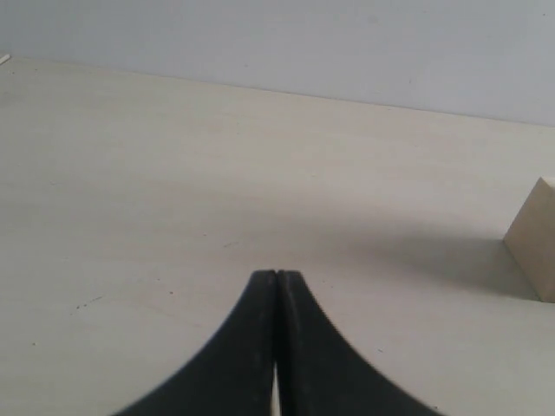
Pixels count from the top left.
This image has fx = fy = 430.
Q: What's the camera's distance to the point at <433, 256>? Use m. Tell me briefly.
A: In camera coordinates, the point at <433, 256> has a depth of 0.407 m.
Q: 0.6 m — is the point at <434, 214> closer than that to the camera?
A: yes
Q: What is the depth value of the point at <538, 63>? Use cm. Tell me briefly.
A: From the viewpoint of this photo, the point at <538, 63> is 64.4 cm away.
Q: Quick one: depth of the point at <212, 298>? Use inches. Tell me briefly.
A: The range from the camera to the point at <212, 298> is 12.9 in.
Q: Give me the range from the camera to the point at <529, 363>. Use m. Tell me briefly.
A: The point at <529, 363> appears at a camera distance of 0.323 m.
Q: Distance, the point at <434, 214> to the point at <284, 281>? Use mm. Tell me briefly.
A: The point at <284, 281> lies at a distance from the point at <434, 214> of about 392 mm.
